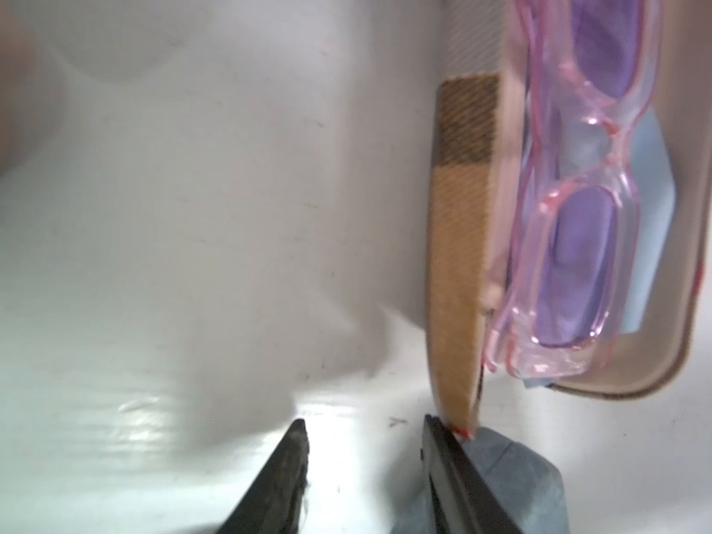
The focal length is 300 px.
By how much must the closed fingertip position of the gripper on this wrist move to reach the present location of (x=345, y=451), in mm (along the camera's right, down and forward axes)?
(-9, 16, 19)

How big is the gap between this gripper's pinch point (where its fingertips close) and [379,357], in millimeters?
25

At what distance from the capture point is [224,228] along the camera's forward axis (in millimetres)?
91

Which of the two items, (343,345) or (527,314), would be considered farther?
(343,345)

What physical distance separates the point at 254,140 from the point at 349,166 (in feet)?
0.097

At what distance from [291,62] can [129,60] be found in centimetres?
4.1

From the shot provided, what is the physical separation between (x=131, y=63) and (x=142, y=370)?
7.7 centimetres

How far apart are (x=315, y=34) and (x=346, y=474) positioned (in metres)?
0.143

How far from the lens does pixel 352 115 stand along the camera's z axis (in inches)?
3.83

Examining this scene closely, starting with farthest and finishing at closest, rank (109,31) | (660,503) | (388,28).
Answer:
(660,503), (388,28), (109,31)

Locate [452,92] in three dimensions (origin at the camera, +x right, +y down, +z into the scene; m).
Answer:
(0.021, -0.035, 0.063)

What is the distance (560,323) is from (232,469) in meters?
0.116

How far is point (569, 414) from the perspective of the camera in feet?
0.508

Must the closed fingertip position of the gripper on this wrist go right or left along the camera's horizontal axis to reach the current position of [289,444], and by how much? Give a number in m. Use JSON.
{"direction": "left", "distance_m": 0.023}

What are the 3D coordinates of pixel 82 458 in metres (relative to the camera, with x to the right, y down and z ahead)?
(-0.077, 0.051, 0.089)

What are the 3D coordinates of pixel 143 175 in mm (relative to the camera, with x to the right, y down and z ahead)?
(-57, -23, 83)

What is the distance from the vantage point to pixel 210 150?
0.285 feet

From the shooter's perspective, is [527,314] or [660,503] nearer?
[527,314]

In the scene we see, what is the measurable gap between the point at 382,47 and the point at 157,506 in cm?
15.4

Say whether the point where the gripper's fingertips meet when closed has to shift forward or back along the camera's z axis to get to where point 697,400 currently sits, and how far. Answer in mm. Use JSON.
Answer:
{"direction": "forward", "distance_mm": 106}

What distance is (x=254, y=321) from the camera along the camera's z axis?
0.098m

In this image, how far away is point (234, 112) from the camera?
3.43 inches

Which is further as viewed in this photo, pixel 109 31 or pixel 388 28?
pixel 388 28

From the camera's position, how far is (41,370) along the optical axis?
0.271 feet

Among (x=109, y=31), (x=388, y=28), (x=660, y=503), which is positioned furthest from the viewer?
(x=660, y=503)

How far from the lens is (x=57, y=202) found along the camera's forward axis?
0.257 feet

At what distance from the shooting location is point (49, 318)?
0.081m
